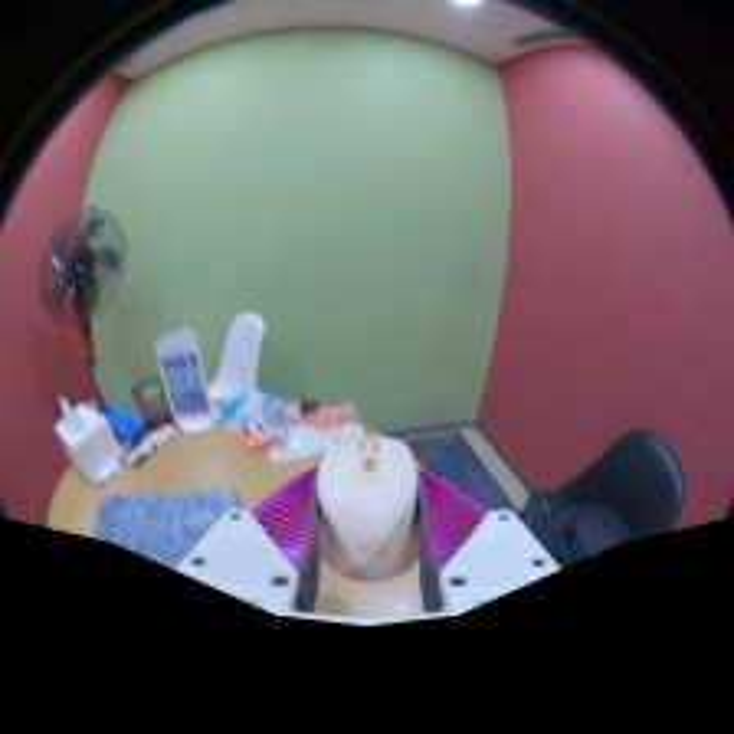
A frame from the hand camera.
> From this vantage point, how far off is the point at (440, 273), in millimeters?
1351 mm or so.
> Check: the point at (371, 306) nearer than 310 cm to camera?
yes
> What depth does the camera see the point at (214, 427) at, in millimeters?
It's about 547 mm away.
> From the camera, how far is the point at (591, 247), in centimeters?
It's roughly 81.3 cm from the lens.
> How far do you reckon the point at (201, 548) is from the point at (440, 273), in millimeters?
My estimate is 1449 mm.
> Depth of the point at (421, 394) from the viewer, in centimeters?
The depth is 162.6 cm.
